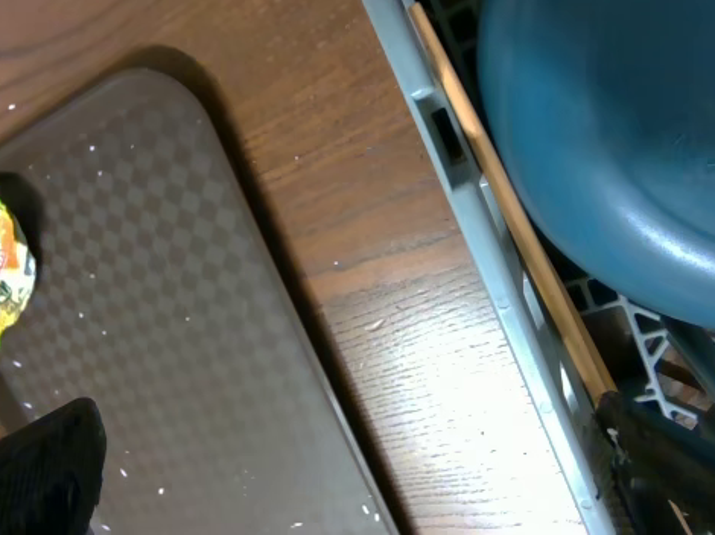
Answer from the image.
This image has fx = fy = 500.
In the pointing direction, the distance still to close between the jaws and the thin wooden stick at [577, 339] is 89mm.
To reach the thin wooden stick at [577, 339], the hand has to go right.
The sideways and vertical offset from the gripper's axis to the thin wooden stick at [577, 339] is 92mm right and 37mm down.
